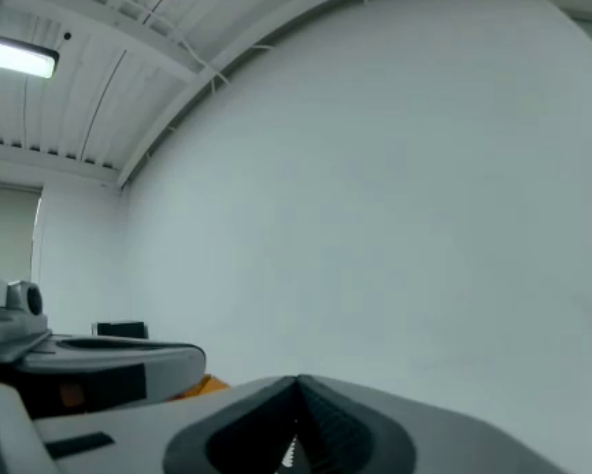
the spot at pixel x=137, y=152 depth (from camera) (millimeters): 1596
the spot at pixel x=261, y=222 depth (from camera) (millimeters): 880
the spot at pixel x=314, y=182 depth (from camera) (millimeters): 772
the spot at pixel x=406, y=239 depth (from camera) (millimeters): 580
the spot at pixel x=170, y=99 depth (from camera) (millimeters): 1352
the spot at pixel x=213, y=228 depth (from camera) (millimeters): 1042
